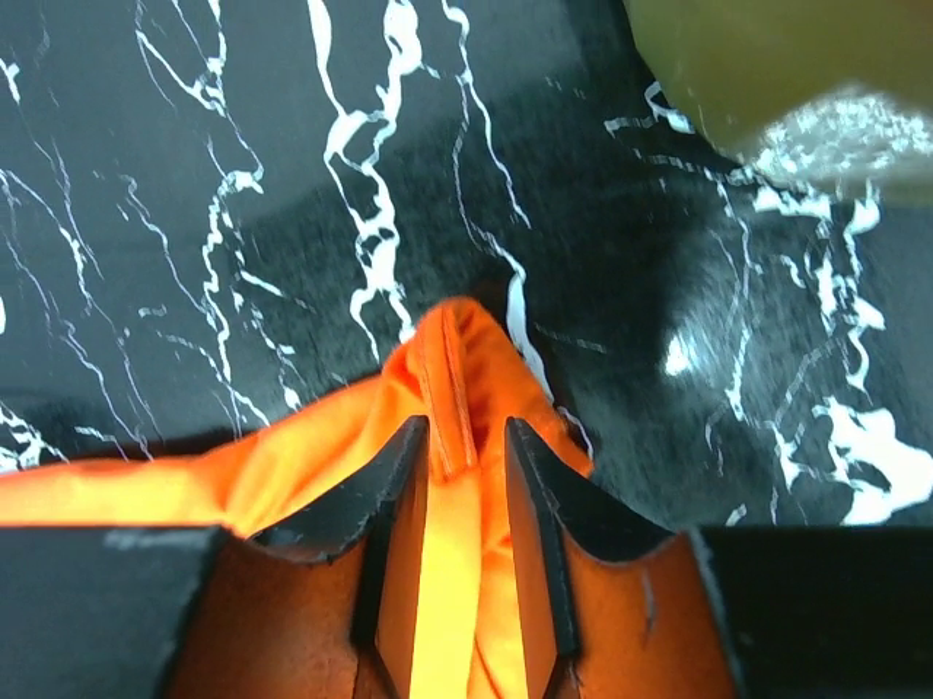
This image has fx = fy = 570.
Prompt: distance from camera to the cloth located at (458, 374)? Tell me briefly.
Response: Estimated at 17.5 cm.

